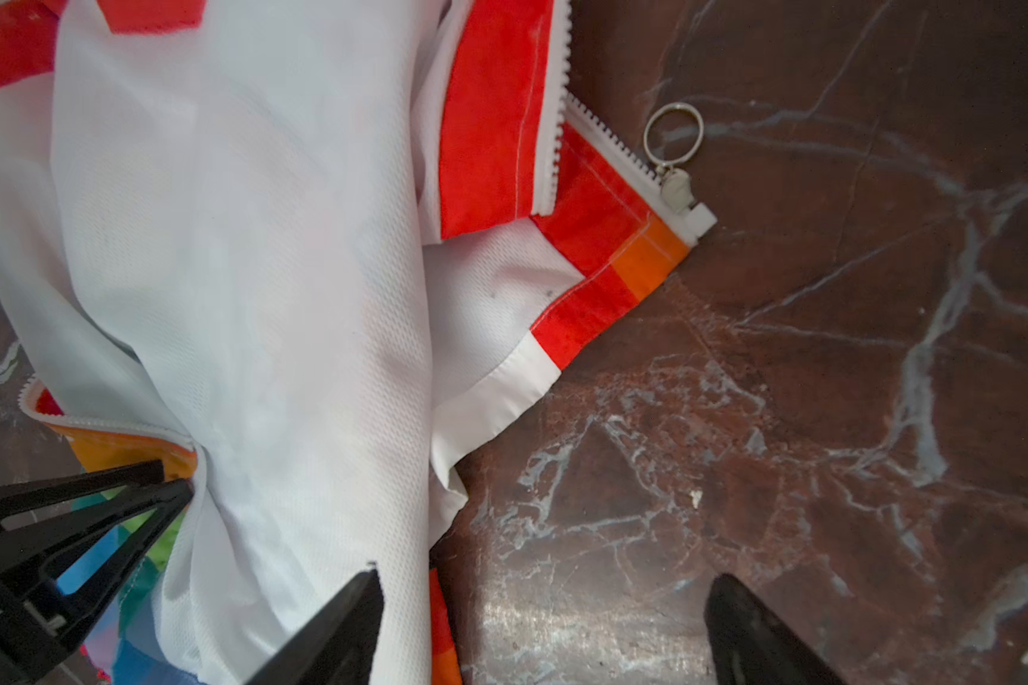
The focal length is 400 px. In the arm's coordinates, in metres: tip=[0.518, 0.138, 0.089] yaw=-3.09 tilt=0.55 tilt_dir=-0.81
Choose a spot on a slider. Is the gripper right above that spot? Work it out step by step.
Slider: pixel (674, 188)
Spot straight below the gripper: (604, 480)
Error right in the picture: about 0.026 m
Error up in the picture: about 0.105 m
Picture right, in the arm's axes = (cos(yaw), sin(yaw)) = (cos(-3.09), sin(-3.09)) = (-0.999, -0.052)
Picture up, in the arm's axes = (-sin(yaw), cos(yaw)) = (0.052, -0.999)
Move = error right * picture right + error up * picture up = 0.026 * (-0.999, -0.052) + 0.105 * (0.052, -0.999) = (-0.021, -0.106) m
Goal = tip + move = (0.518, 0.138) + (-0.021, -0.106) = (0.497, 0.032) m
Distance to move = sqrt((-0.021)^2 + (-0.106)^2) = 0.108 m
Lined up (within 0.02 m)? 0.108 >= 0.02, so no
